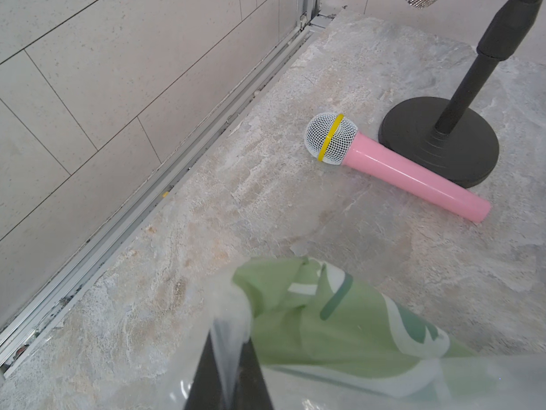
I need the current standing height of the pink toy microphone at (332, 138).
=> 4.7 cm.
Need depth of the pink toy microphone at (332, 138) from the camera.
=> 29.8 cm.
